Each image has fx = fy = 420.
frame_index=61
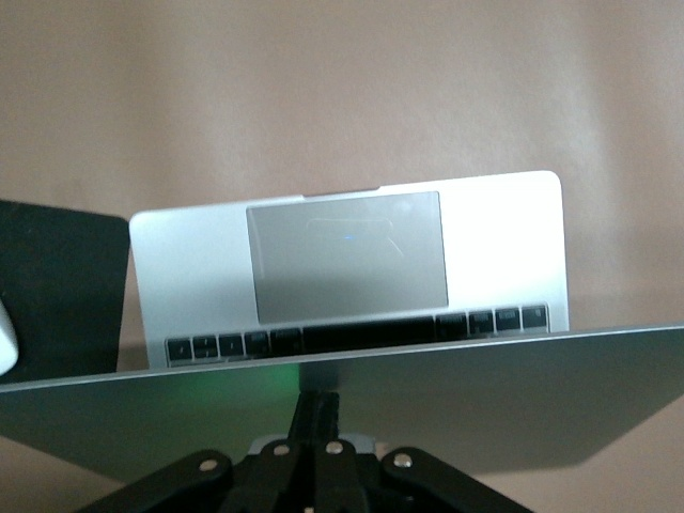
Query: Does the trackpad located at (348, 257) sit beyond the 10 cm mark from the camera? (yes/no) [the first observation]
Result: yes
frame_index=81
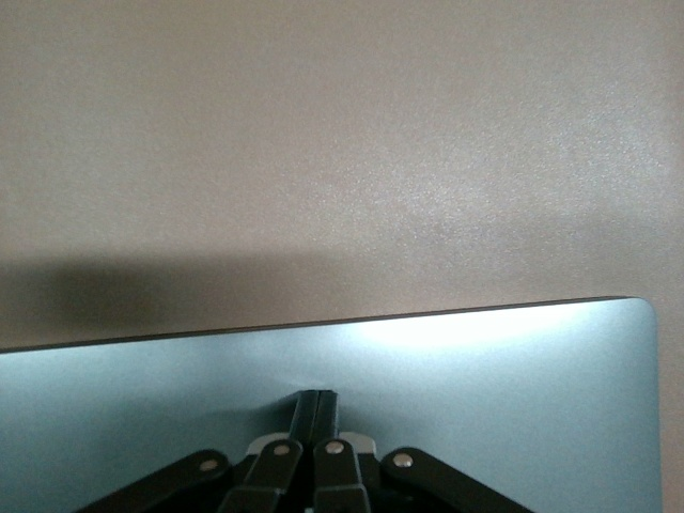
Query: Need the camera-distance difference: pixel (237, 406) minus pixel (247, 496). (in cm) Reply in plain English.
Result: The extra depth of pixel (237, 406) over pixel (247, 496) is 7.1 cm.
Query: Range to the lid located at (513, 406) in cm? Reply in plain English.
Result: The camera sees the lid located at (513, 406) at a depth of 17.3 cm.
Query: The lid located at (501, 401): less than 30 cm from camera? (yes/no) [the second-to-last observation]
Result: yes
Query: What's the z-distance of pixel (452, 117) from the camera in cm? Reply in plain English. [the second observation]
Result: From the lens, pixel (452, 117) is about 16.9 cm away.
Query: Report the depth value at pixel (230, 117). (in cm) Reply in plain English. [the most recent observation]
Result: Along the camera's viewing axis, pixel (230, 117) is 16.0 cm out.
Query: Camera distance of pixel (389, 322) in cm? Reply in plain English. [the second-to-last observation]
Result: The camera sees pixel (389, 322) at a depth of 29.6 cm.
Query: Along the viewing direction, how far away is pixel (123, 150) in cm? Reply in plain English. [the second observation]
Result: Measured from the camera, pixel (123, 150) is 15.6 cm away.
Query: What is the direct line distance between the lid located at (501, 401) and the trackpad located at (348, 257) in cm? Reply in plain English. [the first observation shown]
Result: The actual distance between the lid located at (501, 401) and the trackpad located at (348, 257) is close to 14.1 cm.
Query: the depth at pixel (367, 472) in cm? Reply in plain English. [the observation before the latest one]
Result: Pixel (367, 472) is at a depth of 11.2 cm.
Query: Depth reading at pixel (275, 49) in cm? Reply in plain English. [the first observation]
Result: The z-distance from the camera to pixel (275, 49) is 28.9 cm.
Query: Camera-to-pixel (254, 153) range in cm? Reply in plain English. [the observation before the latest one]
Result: From where the picture was taken, pixel (254, 153) is about 29.4 cm away.
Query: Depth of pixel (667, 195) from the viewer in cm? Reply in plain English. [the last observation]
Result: Pixel (667, 195) is at a depth of 18.1 cm.
